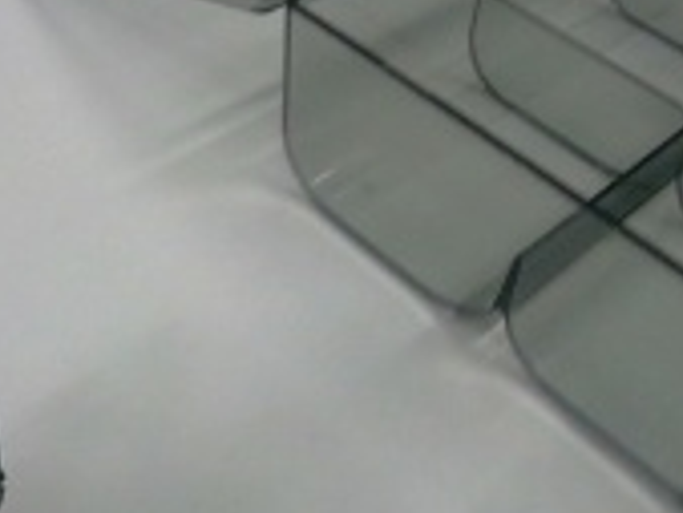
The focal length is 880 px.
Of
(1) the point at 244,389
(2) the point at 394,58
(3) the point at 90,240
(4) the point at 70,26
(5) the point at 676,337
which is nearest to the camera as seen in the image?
(5) the point at 676,337

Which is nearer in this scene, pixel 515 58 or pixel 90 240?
pixel 90 240

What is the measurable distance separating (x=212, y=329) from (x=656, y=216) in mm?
105

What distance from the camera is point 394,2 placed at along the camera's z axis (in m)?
0.19

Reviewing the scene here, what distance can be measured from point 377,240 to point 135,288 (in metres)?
0.05

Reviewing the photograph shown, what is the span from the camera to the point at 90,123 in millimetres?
207

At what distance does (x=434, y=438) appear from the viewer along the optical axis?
16.0cm

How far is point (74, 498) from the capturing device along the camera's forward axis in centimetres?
14.6

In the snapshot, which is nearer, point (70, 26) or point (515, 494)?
point (515, 494)

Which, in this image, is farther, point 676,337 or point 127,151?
point 127,151

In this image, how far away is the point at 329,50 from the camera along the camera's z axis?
0.530 feet

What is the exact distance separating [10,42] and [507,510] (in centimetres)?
16.6

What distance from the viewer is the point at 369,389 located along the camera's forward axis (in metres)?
0.17

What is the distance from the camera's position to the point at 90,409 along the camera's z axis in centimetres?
15.7

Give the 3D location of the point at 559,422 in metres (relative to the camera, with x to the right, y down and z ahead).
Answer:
(0.041, 0.031, 0.165)

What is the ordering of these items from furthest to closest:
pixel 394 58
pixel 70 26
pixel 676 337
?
pixel 70 26, pixel 394 58, pixel 676 337

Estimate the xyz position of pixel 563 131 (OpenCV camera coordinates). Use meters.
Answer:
(0.054, -0.030, 0.217)

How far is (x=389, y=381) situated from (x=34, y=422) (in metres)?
0.07

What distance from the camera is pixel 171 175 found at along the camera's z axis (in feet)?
0.65

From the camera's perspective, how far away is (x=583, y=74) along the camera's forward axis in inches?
8.76

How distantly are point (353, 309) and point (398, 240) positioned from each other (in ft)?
0.05

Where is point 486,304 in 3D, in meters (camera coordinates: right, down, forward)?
(0.028, 0.010, 0.171)

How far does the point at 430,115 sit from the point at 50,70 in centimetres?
11.1
